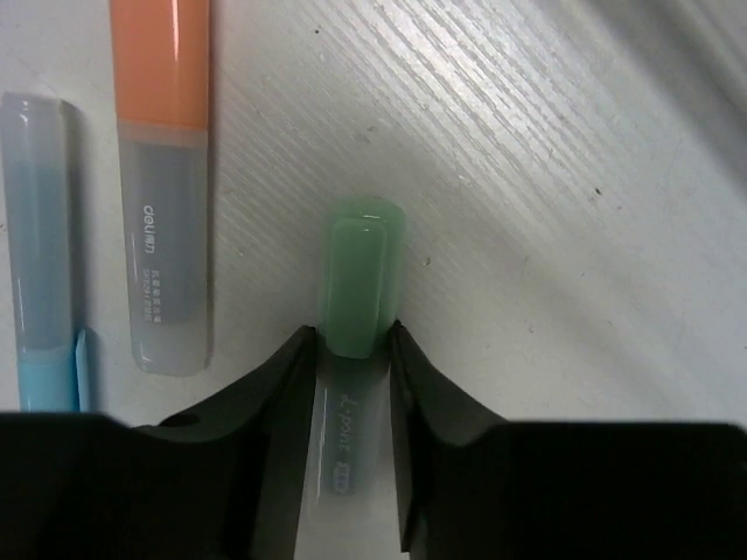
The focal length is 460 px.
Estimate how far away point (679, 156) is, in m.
0.13
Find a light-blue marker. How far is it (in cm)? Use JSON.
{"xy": [41, 258], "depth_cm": 13.1}
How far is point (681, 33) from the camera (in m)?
0.12
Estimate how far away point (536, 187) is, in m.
0.13
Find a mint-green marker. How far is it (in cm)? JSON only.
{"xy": [363, 272], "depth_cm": 13.0}
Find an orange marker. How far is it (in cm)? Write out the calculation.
Position in the image: (165, 175)
Edge pixels: (122, 188), (208, 187)
Apparent size = √((208 - 122)² + (188 - 187)²) = 86 px
Actual size ≈ 2.3 cm
Distance from the camera = focal length · actual size / apparent size = 460 · 2.3 / 86 = 12.3 cm
